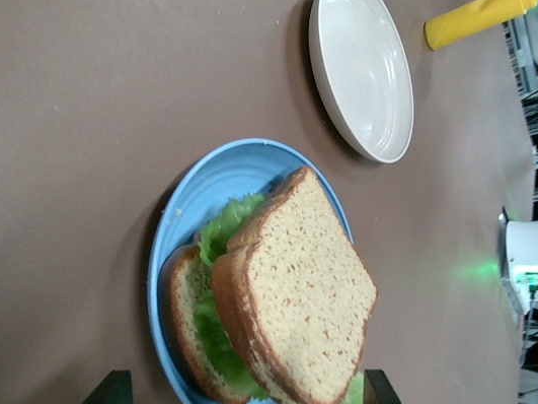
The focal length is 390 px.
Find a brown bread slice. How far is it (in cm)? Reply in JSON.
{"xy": [294, 288], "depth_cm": 22.0}
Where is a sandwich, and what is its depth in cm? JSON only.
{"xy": [272, 295], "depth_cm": 20.3}
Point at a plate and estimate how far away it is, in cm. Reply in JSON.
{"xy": [359, 63], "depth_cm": 43.0}
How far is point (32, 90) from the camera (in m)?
0.190
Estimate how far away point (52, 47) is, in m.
0.199
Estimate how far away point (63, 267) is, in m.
0.192
